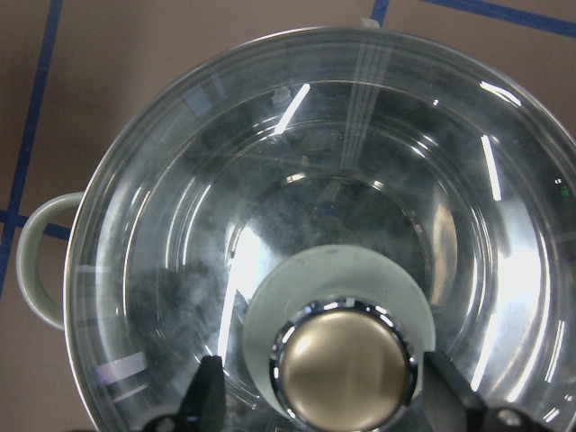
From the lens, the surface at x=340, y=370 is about 13.3 centimetres away.
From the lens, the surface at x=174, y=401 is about 21.3 centimetres away.
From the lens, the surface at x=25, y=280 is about 20.7 centimetres away.
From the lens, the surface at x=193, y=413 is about 10.9 centimetres away.
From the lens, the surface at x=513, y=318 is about 22.2 centimetres away.
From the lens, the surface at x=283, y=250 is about 26.2 centimetres away.
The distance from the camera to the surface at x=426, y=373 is 13.2 centimetres.
